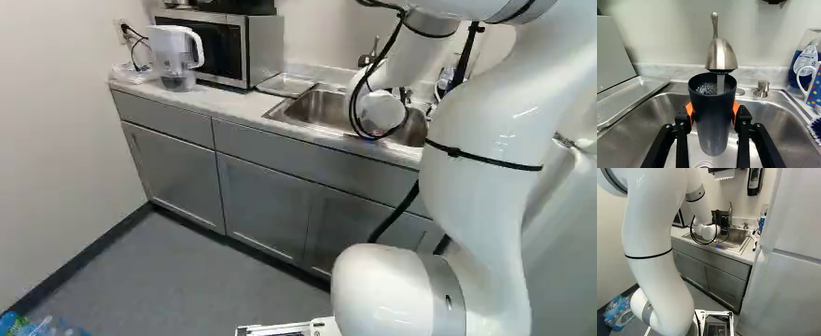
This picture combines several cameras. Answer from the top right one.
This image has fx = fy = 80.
- Estimate the true distance between the faucet at x=721, y=56 and pixel x=739, y=90. A rough figure will do. Spell it out.
- Twenty-eight centimetres.
- Estimate the true distance between pixel x=643, y=104 and pixel x=688, y=58. A rough figure will do. Spell it out.
- Twenty-nine centimetres.
- Estimate the true distance between pixel x=734, y=131 and pixel x=782, y=26. A rough figure will do. Spell it out.
- Forty-seven centimetres.
- Estimate the true distance between pixel x=651, y=113 and pixel x=799, y=141. A rough figure will do. Spell it out.
- Fifty-two centimetres.
- Could you estimate how far the faucet at x=721, y=56 is from the camera? A rough figure will do. Spell it out.
- Twelve centimetres.
- So which is further, pixel x=688, y=58 or pixel x=799, y=141?
- Pixel x=688, y=58.
